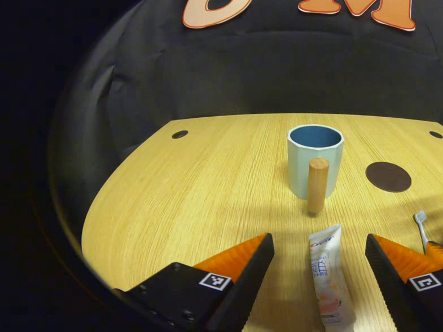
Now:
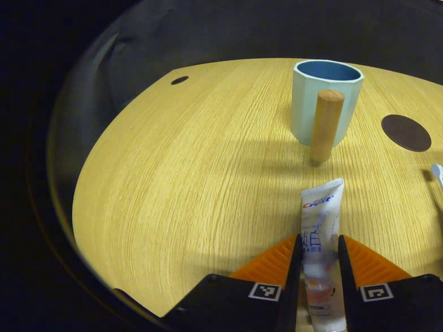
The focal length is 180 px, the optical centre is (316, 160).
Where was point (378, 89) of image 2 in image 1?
[361, 139]
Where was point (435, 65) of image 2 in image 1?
[412, 102]
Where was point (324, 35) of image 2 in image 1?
[309, 90]
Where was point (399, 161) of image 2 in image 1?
[383, 203]
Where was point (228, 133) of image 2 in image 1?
[236, 191]
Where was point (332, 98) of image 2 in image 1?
[319, 166]
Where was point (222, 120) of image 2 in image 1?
[229, 179]
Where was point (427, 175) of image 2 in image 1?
[410, 211]
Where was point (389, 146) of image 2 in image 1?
[374, 192]
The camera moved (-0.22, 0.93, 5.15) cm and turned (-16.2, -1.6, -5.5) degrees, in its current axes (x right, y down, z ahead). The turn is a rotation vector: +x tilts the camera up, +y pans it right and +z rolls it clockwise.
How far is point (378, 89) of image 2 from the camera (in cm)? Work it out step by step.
In image 1: (361, 139)
Lens distortion: too large to triangulate
Depth by eye ≈ 37.8 cm
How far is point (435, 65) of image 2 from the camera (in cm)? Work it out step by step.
In image 1: (412, 102)
Lens distortion: too large to triangulate
Depth by eye ≈ 44.5 cm
